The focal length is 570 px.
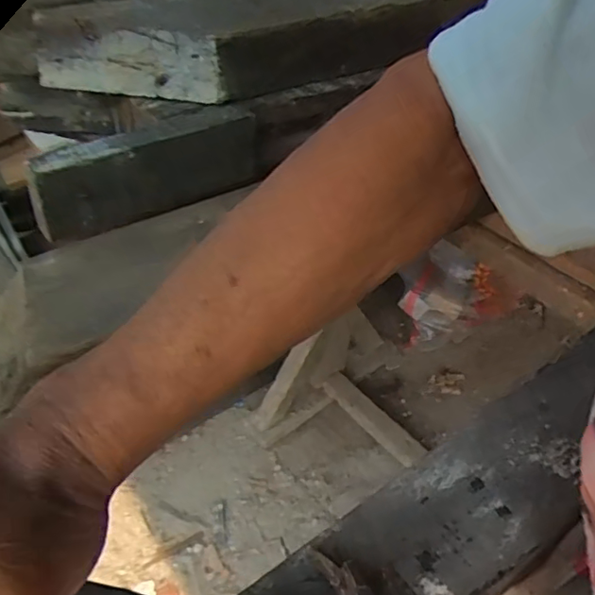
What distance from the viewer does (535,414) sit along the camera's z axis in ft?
1.278

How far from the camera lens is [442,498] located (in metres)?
0.339

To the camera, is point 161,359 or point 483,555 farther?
point 483,555

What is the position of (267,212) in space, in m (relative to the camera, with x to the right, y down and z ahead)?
(-0.013, -0.038, 0.250)

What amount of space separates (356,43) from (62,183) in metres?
0.405

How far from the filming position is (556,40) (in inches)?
8.30

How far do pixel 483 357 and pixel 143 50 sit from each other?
1.339m

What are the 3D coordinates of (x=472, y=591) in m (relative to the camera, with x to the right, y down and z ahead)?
(0.093, 0.157, 0.301)

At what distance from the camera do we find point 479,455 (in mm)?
361

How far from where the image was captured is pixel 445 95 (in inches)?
9.70

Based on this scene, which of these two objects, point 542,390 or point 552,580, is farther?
point 542,390

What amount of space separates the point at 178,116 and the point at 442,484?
0.477 m

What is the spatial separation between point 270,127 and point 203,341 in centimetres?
49.9

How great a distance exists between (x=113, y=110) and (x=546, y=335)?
145.6 centimetres

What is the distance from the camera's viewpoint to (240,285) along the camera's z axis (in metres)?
0.236

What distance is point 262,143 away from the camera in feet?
2.225

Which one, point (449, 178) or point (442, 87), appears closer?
point (442, 87)

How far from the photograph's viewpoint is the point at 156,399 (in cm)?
21.6

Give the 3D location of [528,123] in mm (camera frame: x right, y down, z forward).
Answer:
(90, -68, 221)

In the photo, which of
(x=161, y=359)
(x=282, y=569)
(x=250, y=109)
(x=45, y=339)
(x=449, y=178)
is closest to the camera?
(x=161, y=359)

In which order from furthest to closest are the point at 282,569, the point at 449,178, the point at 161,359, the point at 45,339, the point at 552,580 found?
1. the point at 45,339
2. the point at 552,580
3. the point at 282,569
4. the point at 449,178
5. the point at 161,359

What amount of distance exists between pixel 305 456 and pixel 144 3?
1052 mm

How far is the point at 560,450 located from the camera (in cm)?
36.6
